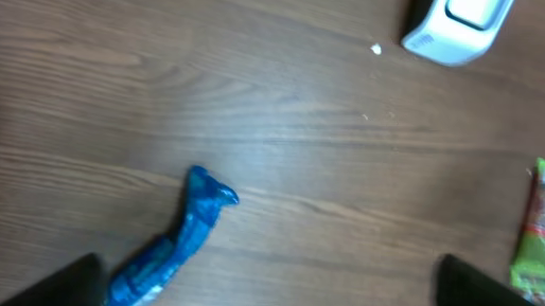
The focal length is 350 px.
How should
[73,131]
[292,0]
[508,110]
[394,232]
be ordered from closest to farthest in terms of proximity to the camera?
1. [73,131]
2. [292,0]
3. [394,232]
4. [508,110]

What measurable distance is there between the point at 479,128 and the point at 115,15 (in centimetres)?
48.8

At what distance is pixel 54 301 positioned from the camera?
0.074 m

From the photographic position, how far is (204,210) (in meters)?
0.352

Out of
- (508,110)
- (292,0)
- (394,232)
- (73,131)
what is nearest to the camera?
(73,131)

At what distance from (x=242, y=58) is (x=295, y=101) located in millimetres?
80

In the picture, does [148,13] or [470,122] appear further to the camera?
[470,122]

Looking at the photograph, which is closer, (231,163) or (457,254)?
(231,163)

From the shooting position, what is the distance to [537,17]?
506 millimetres

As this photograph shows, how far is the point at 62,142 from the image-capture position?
0.354 m

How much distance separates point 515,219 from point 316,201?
0.308 m

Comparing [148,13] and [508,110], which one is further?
[508,110]

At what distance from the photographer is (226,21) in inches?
15.60

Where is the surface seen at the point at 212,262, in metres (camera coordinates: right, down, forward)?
(-0.069, 0.125, 0.393)

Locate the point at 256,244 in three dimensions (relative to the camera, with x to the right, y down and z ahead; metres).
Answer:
(-0.019, 0.107, 0.405)

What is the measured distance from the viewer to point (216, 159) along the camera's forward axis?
394mm

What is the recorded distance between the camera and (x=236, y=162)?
399 mm

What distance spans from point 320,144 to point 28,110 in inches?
12.68

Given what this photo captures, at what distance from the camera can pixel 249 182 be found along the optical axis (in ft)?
1.321

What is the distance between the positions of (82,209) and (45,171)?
0.054 meters

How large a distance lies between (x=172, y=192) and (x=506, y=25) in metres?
0.512

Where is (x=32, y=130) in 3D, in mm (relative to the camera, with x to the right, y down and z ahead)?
(-248, -23, 347)

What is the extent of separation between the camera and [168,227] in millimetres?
380
